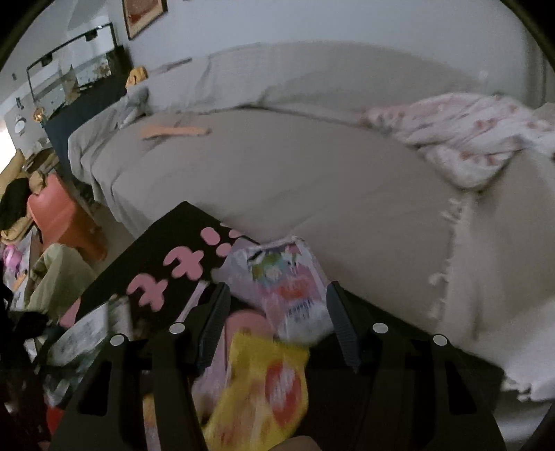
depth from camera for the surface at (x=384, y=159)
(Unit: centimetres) 43
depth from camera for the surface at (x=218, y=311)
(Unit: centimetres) 9
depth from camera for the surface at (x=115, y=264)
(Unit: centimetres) 28
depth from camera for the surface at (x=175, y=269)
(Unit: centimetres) 25
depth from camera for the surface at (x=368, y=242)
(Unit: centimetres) 29
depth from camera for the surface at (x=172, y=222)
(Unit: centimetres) 32
